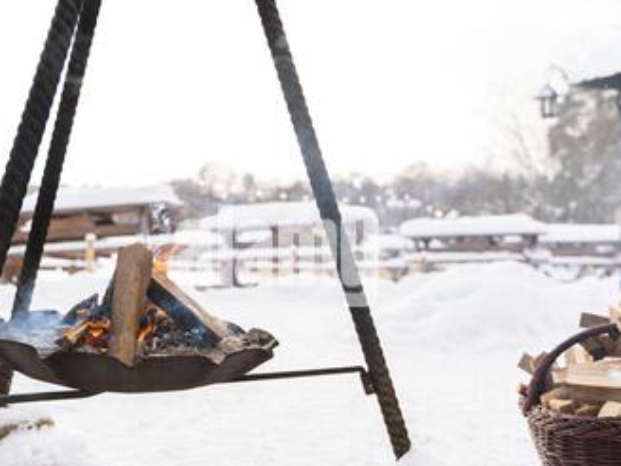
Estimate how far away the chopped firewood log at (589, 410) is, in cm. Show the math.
Edge pixels: (576, 409), (599, 411)
True size ≈ 10.3 cm
Size in the image = √((599 − 576)² + (411 − 409)²) = 23 px
Focal length ≈ 740 px
Depth = focal length × true size / size in the image = 740 × 10.3 / 23 = 331.4 cm
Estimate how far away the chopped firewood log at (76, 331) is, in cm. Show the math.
Edge pixels: (62, 344), (89, 322)
True size ≈ 12.5 cm
Size in the image = √((89 − 62)² + (344 − 322)²) = 35 px
Depth = focal length × true size / size in the image = 740 × 12.5 / 35 = 264.3 cm
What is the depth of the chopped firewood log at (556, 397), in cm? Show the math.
Edge pixels: (540, 403), (566, 397)
True size ≈ 12.2 cm
Size in the image = √((566 − 540)² + (403 − 397)²) = 27 px
Depth = focal length × true size / size in the image = 740 × 12.2 / 27 = 334.4 cm
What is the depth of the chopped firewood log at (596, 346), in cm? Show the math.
Edge pixels: (581, 345), (604, 338)
True size ≈ 12.3 cm
Size in the image = √((604 − 581)² + (345 − 338)²) = 24 px
Depth = focal length × true size / size in the image = 740 × 12.3 / 24 = 379.2 cm
